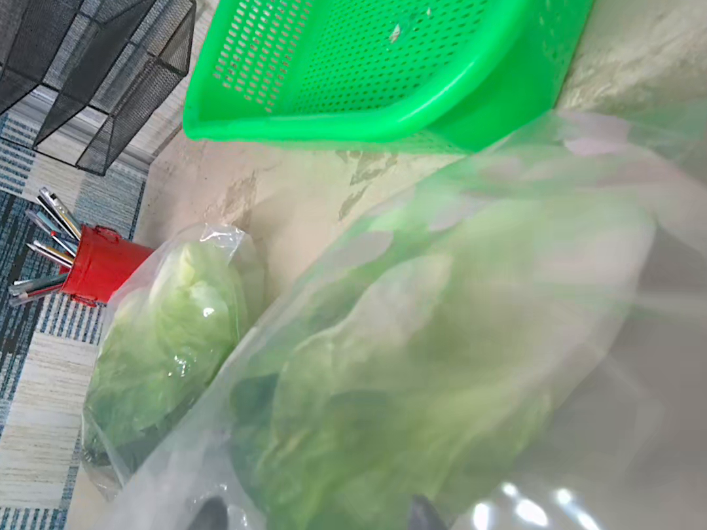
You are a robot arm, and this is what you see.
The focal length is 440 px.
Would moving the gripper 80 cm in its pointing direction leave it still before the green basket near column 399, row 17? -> nope
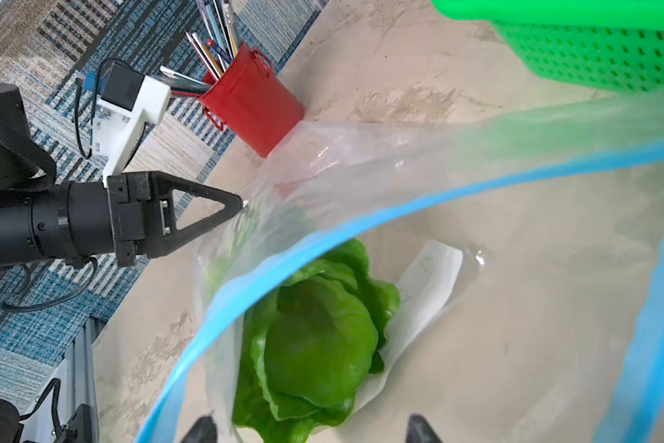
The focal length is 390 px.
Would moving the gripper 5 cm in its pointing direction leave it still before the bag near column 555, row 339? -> yep
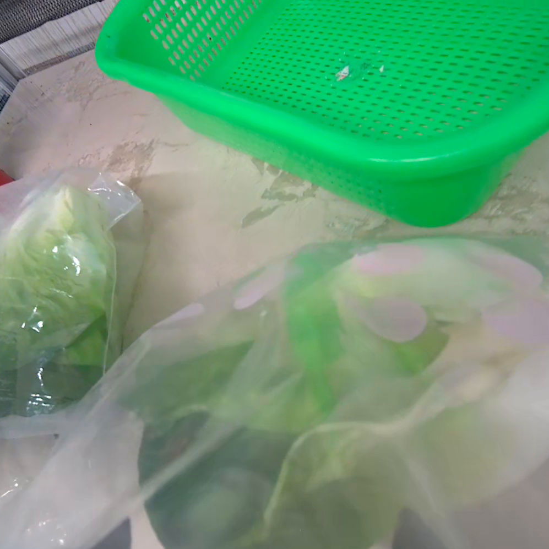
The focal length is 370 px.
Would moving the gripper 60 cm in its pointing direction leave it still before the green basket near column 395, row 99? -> nope
